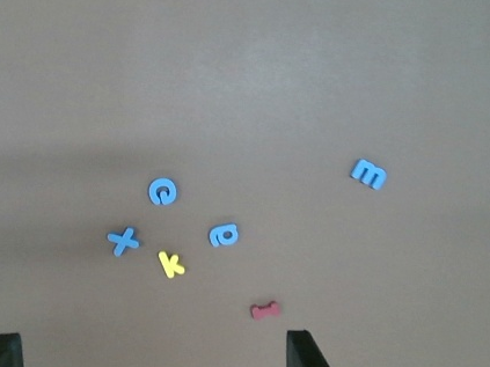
Query: What side-to-side motion aligns the claw with the blue cross-shaped letter in inches?
Result: 2.2 inches to the left to line up with the blue cross-shaped letter.
Query: how far ahead of the gripper tips is the blue cross-shaped letter along its axis
Answer in inches.
Result: Roughly 14.1 inches.
